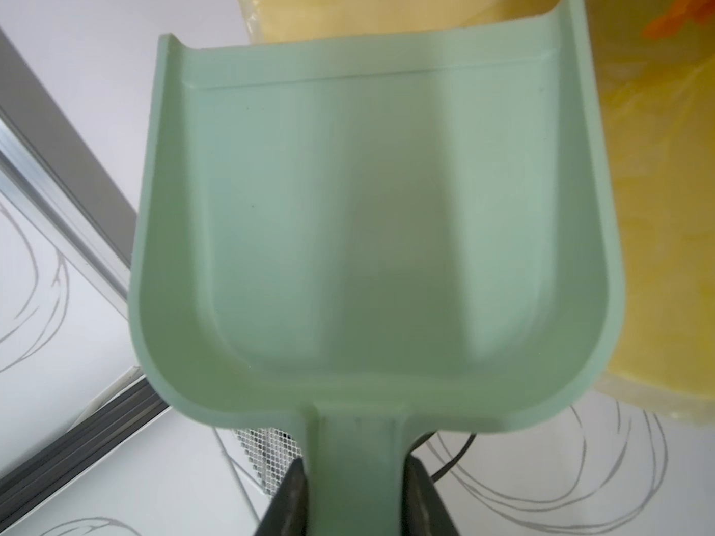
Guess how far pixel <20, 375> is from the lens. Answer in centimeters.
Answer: Maybe 31.4 centimeters.
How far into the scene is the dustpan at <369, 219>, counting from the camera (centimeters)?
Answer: Around 12.7 centimeters.
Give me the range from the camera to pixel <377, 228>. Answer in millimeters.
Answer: 126 millimeters.
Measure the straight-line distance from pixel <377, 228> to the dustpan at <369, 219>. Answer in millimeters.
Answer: Roughly 4 millimeters in a straight line.
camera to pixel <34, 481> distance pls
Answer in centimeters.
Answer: 33.4 centimeters or so.
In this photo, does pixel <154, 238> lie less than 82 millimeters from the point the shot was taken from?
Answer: no
